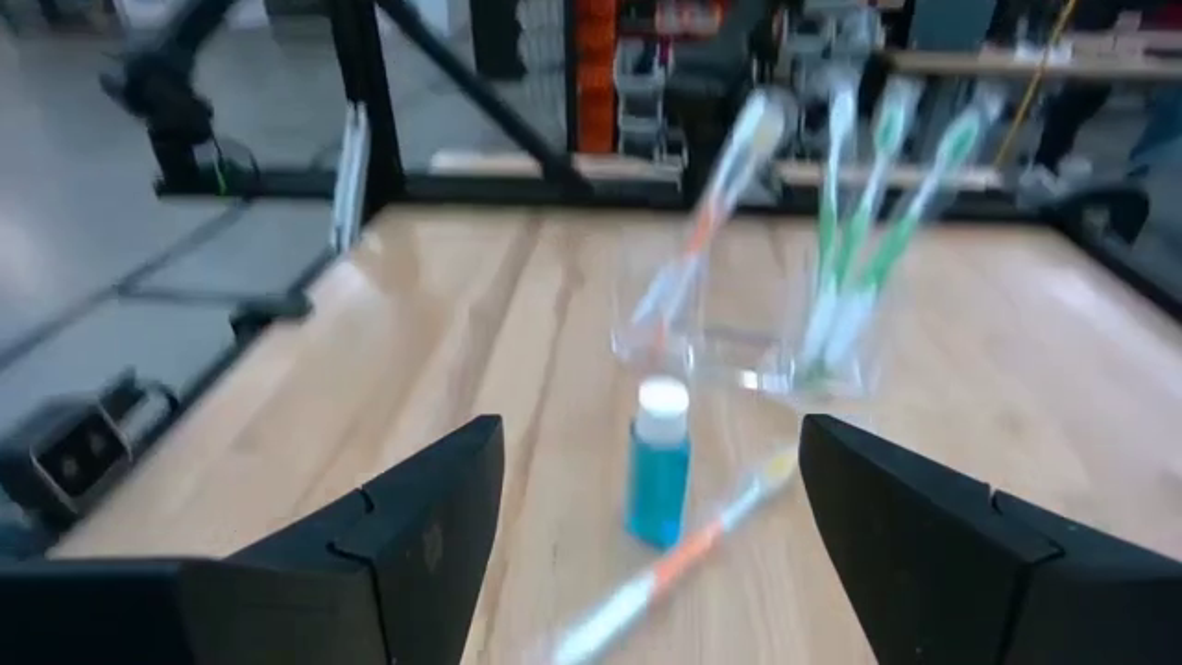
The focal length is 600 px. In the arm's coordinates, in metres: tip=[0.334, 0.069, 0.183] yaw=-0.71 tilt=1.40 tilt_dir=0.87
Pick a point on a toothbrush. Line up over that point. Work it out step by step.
Toothbrush: at (634, 597)
Going straight down, the gripper lands: below the picture
Error right in the picture: about 0.002 m
Error up in the picture: about 0.089 m
Picture right, in the arm's axes = (cos(yaw), sin(yaw)) = (cos(-0.71), sin(-0.71)) = (0.758, -0.652)
Picture up, in the arm's axes = (-sin(yaw), cos(yaw)) = (0.652, 0.758)
Move = error right * picture right + error up * picture up = 0.002 * (0.758, -0.652) + 0.089 * (0.652, 0.758) = (0.060, 0.066) m
Goal = tip + move = (0.334, 0.069) + (0.060, 0.066) = (0.394, 0.135) m
Distance to move = sqrt(0.060^2 + 0.066^2) = 0.089 m
Lined up before the move (within 0.02 m)? 0.089 >= 0.02, so no
